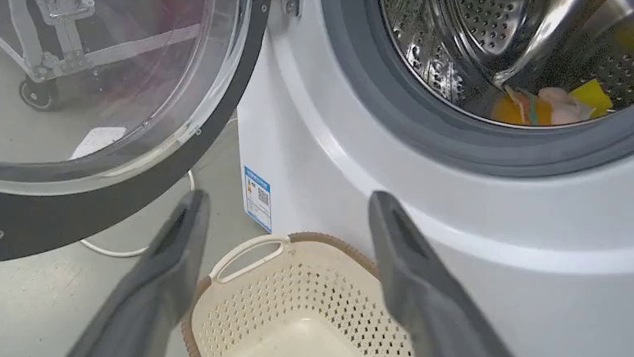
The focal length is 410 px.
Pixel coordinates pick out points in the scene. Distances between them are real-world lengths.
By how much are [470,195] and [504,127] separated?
0.070 m

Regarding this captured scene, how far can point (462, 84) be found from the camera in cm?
69.9

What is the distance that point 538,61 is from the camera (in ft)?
2.197

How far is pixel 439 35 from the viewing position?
707 millimetres

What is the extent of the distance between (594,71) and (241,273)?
0.580 meters

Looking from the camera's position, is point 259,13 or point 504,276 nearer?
point 504,276

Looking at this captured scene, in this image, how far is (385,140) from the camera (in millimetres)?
447

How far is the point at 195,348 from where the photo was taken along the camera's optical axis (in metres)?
0.400

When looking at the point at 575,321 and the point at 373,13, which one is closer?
the point at 575,321

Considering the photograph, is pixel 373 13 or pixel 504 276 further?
pixel 373 13

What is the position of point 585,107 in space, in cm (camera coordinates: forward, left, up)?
(54.1, -34.3, 9.1)

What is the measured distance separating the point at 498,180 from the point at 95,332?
1.205 ft

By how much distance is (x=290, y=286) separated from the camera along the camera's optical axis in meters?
0.566

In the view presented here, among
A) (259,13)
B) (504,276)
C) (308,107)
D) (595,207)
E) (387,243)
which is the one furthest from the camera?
(308,107)

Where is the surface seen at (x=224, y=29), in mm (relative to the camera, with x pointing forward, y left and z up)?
(403, 95, 152)

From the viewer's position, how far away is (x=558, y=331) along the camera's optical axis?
1.203 feet

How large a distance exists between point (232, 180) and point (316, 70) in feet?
1.458

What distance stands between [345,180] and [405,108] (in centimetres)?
11.5

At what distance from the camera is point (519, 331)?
0.394 metres

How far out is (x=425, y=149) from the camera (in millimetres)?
415

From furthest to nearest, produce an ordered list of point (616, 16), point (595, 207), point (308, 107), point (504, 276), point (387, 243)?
point (616, 16)
point (308, 107)
point (504, 276)
point (595, 207)
point (387, 243)

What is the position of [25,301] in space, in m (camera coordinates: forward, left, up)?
(0.589, 0.466, -0.197)

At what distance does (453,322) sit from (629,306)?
327 millimetres
